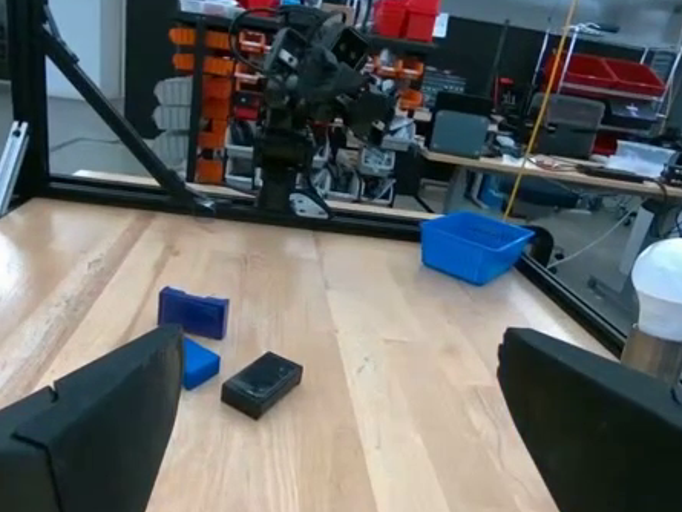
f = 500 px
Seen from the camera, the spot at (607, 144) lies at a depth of 281.5 cm.
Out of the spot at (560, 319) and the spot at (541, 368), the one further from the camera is the spot at (560, 319).
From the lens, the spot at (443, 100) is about 207.5 cm away.
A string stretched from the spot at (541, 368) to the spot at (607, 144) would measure 311.7 cm.
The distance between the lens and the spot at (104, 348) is 39.2 cm.
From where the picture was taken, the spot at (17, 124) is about 64.4 cm away.
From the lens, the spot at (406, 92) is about 213.7 cm away.
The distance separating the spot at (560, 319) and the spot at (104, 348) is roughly 50.1 cm.
